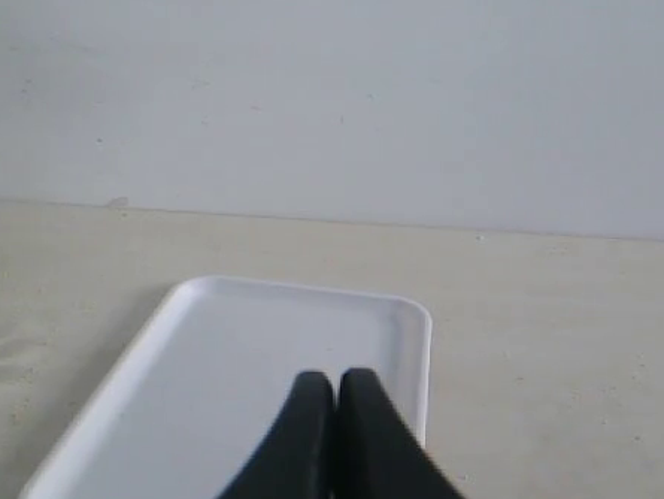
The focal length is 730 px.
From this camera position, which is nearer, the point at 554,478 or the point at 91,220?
the point at 554,478

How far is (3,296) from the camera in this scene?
563 mm

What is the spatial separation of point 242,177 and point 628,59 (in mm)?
355

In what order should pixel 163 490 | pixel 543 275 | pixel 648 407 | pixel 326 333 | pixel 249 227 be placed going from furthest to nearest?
pixel 249 227 → pixel 543 275 → pixel 326 333 → pixel 648 407 → pixel 163 490

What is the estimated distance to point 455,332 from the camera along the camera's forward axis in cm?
54.2

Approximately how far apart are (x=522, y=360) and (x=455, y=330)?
5.4cm

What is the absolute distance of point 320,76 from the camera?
2.096 ft

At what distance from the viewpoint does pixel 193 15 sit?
62.0 centimetres

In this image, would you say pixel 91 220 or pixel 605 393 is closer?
pixel 605 393

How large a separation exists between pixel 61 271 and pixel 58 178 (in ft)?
0.469

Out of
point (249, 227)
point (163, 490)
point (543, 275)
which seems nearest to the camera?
point (163, 490)

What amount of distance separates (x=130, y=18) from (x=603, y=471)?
50.0 centimetres

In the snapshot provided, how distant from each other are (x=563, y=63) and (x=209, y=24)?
301 millimetres

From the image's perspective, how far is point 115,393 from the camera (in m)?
0.456

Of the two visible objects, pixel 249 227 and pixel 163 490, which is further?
pixel 249 227

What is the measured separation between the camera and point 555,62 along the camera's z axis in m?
0.617

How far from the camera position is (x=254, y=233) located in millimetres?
679

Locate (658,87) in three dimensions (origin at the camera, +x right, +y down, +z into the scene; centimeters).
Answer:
(27.8, -13.8, 62.2)

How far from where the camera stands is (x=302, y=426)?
9.6 centimetres

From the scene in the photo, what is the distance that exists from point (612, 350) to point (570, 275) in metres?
0.111

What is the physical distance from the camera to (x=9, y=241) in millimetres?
645

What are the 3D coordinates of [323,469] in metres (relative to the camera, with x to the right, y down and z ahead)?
(-0.001, 0.026, 0.088)

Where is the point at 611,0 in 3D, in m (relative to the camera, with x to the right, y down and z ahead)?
(0.225, -0.201, 0.589)
